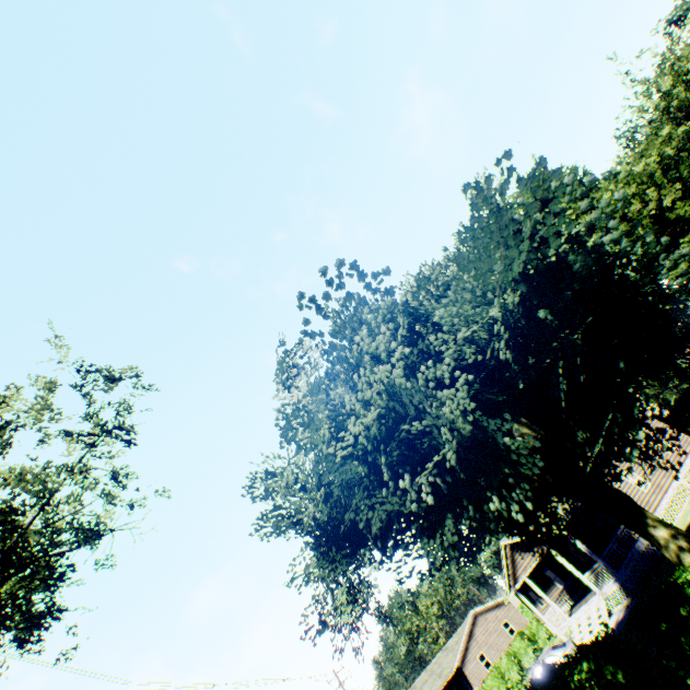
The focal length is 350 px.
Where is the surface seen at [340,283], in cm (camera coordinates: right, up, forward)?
(-12, 180, 1029)

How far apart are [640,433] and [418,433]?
4409 mm

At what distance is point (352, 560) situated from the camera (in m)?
9.66

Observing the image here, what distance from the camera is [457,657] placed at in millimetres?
40699

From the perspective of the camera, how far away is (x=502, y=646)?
41.9 metres

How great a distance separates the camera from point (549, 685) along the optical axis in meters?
12.0

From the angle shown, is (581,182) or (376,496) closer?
(376,496)

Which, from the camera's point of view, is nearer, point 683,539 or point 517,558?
point 683,539

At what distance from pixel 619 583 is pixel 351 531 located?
19910 mm

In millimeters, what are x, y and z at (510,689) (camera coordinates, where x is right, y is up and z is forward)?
(14914, -31066, 31633)

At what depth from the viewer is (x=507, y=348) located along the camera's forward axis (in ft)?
26.4

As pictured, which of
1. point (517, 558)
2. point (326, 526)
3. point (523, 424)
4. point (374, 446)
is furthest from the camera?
point (517, 558)

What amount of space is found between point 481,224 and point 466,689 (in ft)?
187

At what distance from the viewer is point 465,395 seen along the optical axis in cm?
769

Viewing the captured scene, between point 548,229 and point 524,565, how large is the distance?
29.1m

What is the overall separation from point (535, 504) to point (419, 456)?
776cm

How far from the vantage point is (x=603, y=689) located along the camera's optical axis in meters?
9.95

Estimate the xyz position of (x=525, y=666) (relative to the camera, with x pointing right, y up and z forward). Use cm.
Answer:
(1681, -2991, 3262)

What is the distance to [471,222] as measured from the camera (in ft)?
21.1

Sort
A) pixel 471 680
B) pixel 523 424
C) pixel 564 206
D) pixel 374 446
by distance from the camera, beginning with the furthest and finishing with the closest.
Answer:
pixel 471 680 > pixel 564 206 > pixel 523 424 > pixel 374 446

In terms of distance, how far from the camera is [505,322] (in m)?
7.27

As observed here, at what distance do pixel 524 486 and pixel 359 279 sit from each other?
21.0 feet

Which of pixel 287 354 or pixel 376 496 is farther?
pixel 287 354
